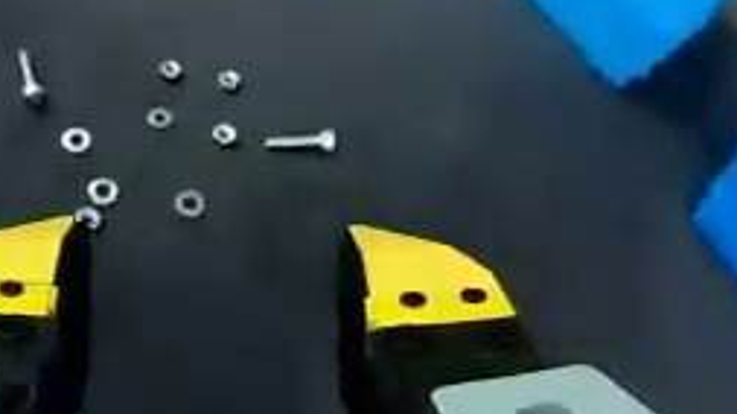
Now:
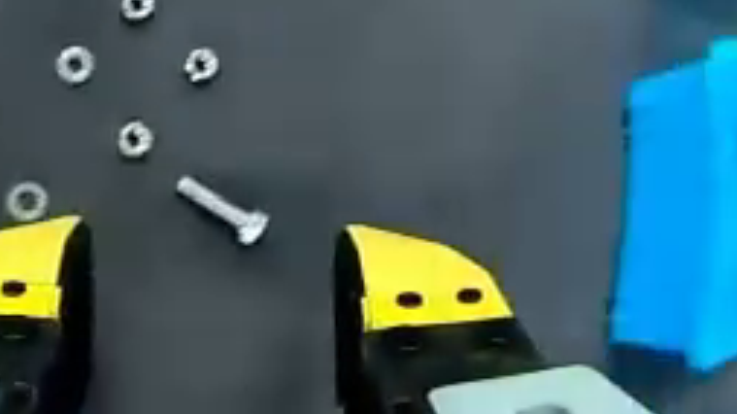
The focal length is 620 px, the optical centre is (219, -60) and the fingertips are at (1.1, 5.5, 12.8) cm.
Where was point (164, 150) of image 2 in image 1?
[246, 131]
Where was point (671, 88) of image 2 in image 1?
out of view
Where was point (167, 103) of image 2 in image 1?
[227, 107]
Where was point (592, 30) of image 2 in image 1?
out of view
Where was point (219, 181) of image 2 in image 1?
[289, 131]
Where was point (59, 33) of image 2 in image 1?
[140, 105]
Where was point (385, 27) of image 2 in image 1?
[318, 12]
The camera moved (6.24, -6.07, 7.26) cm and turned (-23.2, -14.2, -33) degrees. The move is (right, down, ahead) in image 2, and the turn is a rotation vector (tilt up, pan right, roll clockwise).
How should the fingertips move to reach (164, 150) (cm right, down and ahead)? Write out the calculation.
In image 1: (246, 131)
Lens distortion: small
Without the rotation = (246, 131) rotated by (23.2, 14.2, 33) degrees = (356, -84)
Shift in y = -84 − 150 = -234 px
Pixels from centre = -84 − (-60) = -24 px
Depth = (focal length × move down − pixels from centre × move ahead) ÷ shift = (620 × (-6.07) − (-24) × 7.26) ÷ (-234) = (-3763.4 − (-174.24)) ÷ (-234) = -3589.16 ÷ (-234) = 15.3 cm
Right of the camera ≈ -1.4 cm
Down from the camera ≈ 5.4 cm
Offset = (right, down, depth) − fingertips = (-1.4, 5.4, 15.3) − (1.1, 5.5, 12.8) = (-2.5, -0.1, 2.5) cm
Is that point where the fingertips would close? no
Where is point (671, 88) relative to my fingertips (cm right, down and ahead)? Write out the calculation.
In image 1: out of view, so can't triangulate
Depth ≈ 18.8 cm
Right of the camera ≈ 17.5 cm
Down from the camera ≈ 5.8 cm
Offset = (right, down, depth) − fingertips = (17.5, 5.8, 18.8) − (1.1, 5.5, 12.8) = (16.4, 0.3, 6.0) cm
Is that point where the fingertips would close? no
